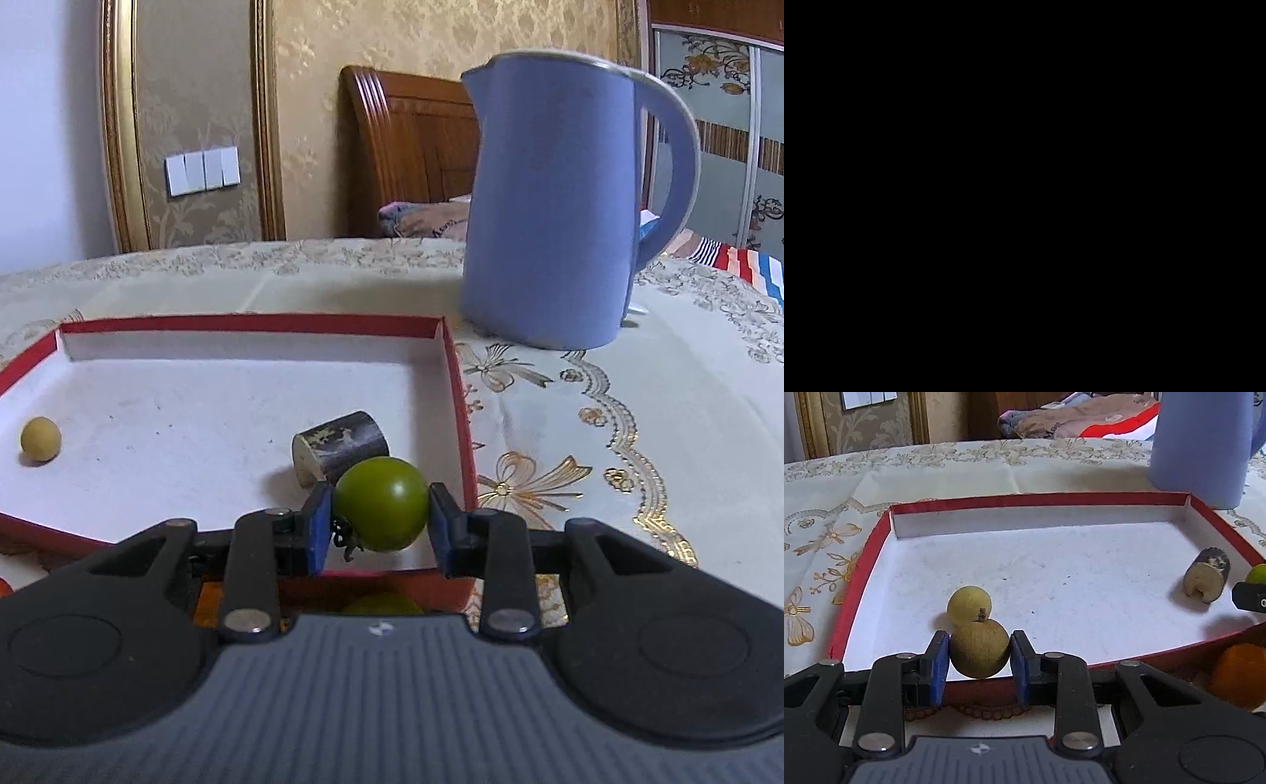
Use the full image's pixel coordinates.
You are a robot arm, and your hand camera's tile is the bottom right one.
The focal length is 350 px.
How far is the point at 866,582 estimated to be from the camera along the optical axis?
0.738 ft

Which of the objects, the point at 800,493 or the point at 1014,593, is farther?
the point at 800,493

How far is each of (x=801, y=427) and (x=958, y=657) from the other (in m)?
0.839

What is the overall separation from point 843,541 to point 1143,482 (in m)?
0.391

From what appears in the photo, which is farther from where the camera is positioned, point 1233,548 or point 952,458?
point 952,458

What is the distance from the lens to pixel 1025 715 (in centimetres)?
18.0

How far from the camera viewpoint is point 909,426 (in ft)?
3.054

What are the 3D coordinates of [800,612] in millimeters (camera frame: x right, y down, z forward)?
(-166, 22, 220)

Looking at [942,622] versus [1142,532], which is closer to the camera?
[942,622]

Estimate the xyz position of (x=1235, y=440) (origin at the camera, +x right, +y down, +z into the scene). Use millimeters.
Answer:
(279, -178, 360)

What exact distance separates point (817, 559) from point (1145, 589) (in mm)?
281

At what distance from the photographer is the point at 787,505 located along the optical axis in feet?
1.213

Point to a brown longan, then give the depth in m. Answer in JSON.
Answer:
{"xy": [979, 648], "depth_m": 0.137}

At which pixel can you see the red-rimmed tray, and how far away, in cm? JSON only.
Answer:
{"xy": [861, 566], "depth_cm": 22.5}

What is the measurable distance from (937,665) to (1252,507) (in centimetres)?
49.3

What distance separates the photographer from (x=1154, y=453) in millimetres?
442

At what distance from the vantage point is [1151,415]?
1.464 m

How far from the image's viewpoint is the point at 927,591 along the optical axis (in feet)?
0.837

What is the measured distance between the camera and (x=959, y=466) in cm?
47.2
